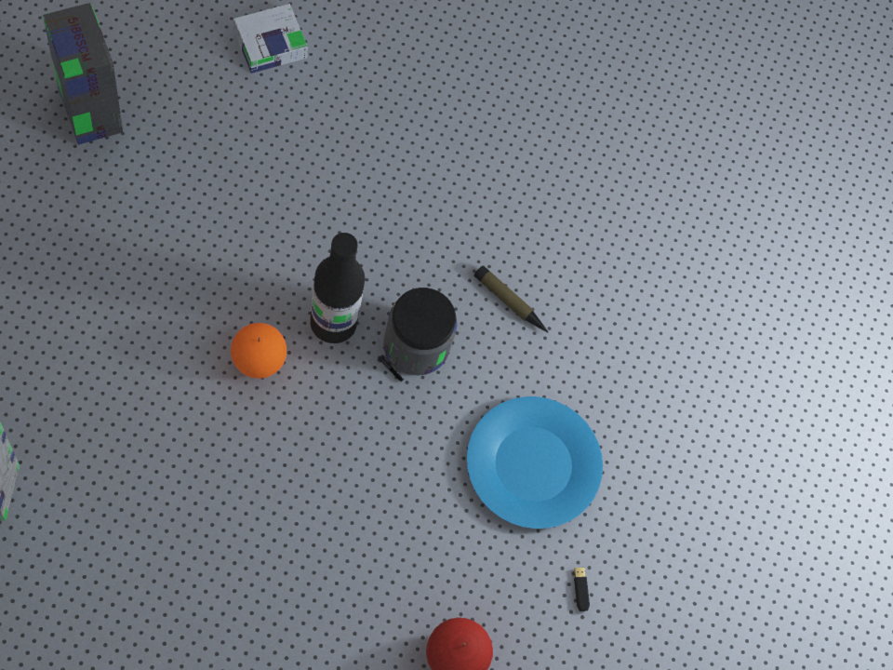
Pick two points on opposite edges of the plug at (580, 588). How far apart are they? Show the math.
Real size ≈ 5.3 cm
Edges: (579, 567), (583, 611)
Size in the image = √((583 - 579)² + (611 - 567)²) = 44 px
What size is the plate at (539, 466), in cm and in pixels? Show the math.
Real size ≈ 16.9 cm
Edges: (486, 414), (583, 510)
Size in the image = √((583 - 486)² + (510 - 414)²) = 136 px
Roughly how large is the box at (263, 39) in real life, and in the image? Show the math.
Real size ≈ 8.2 cm
Edges: (241, 46), (299, 30)
Size in the image = √((299 - 241)² + (46 - 30)²) = 60 px
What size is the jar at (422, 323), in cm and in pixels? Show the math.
Real size ≈ 11.3 cm
Edges: (410, 373), (431, 289)
Size in the image = √((431 - 410)² + (373 - 289)²) = 87 px
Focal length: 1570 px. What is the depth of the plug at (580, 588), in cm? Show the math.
Distance from the camera = focal length × real size / size in the image = 1570 × 5.3 / 44 = 189.1 cm
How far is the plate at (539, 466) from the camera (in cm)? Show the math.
Distance from the camera = focal length × real size / size in the image = 1570 × 16.9 / 136 = 195.1 cm
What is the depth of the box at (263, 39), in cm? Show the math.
Distance from the camera = focal length × real size / size in the image = 1570 × 8.2 / 60 = 214.6 cm
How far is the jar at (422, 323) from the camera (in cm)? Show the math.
Distance from the camera = focal length × real size / size in the image = 1570 × 11.3 / 87 = 203.9 cm
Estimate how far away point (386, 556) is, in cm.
189.0
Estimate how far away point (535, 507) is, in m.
1.926
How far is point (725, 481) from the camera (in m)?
1.978
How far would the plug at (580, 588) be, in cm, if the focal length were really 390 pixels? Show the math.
Distance from the camera = focal length × real size / size in the image = 390 × 5.3 / 44 = 47.0 cm
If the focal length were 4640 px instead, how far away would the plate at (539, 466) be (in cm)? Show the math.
Distance from the camera = focal length × real size / size in the image = 4640 × 16.9 / 136 = 576.6 cm
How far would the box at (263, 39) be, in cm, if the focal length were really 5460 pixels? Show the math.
Distance from the camera = focal length × real size / size in the image = 5460 × 8.2 / 60 = 746.2 cm
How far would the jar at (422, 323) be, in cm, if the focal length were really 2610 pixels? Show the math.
Distance from the camera = focal length × real size / size in the image = 2610 × 11.3 / 87 = 339.0 cm
